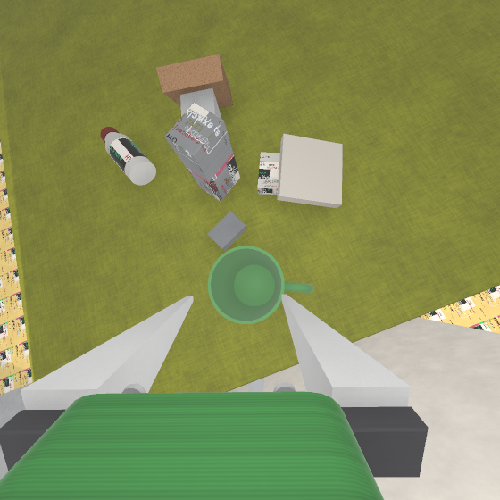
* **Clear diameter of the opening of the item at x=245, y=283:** 7.2 cm
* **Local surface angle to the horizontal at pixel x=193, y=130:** 0 degrees
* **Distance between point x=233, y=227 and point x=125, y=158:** 20.5 cm
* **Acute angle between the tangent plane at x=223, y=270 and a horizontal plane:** 88 degrees
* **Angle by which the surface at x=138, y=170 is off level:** 89 degrees
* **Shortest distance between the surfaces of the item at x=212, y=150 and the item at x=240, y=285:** 10.8 cm
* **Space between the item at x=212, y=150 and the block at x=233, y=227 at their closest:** 3.2 cm
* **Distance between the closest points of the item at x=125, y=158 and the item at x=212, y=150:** 8.2 cm
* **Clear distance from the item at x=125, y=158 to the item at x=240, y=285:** 22.0 cm
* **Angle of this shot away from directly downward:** 12 degrees
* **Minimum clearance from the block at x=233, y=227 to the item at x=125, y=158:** 15.3 cm
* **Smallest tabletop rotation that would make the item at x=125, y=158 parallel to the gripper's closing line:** 49 degrees
